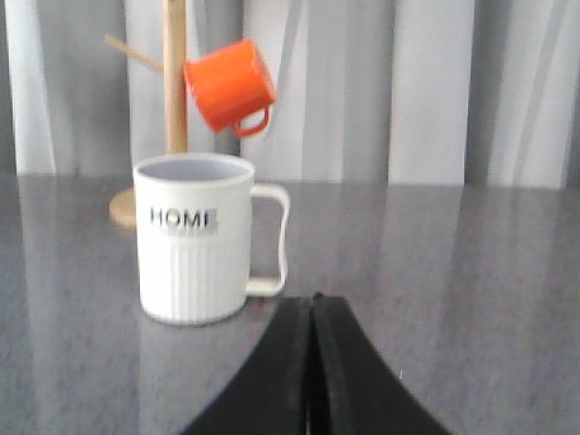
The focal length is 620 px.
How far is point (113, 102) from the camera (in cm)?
77.7
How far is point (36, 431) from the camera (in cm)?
32.0
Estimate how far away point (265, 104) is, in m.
0.601
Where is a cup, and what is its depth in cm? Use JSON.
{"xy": [192, 196], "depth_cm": 39.7}
